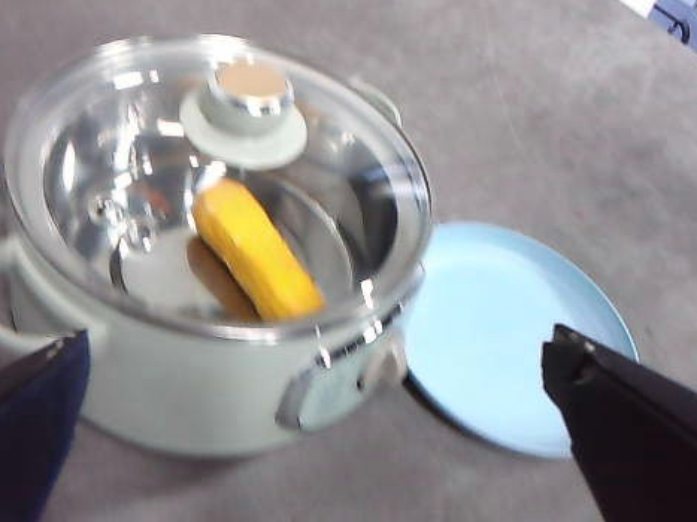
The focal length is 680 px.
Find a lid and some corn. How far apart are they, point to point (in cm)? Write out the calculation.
Lid: at (145, 121), depth ≈ 44.8 cm
Corn: at (235, 222), depth ≈ 44.0 cm
Offset across the image ≈ 9.0 cm
Depth offset = 44.8 − 44.0 = 0.8 cm
Total distance = √(offset across the image² + depth offset²) = √(9.0² + 0.8²) = 9.0 cm
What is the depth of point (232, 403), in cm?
34.7
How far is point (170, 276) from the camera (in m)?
0.449
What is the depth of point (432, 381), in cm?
47.8
